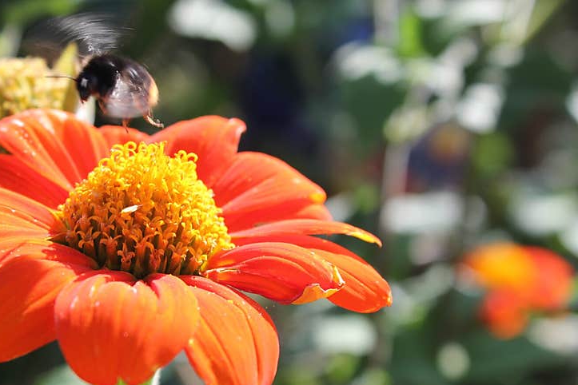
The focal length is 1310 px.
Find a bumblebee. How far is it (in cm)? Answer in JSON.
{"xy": [106, 67], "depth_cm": 19.8}
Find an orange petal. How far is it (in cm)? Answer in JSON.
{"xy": [351, 271], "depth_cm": 19.3}
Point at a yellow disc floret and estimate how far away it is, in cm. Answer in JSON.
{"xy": [145, 212], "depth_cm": 19.7}
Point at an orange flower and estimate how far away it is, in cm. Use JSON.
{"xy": [136, 249], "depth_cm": 19.3}
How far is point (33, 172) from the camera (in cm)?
20.4
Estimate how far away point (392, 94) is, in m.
0.268
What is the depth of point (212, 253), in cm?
19.9
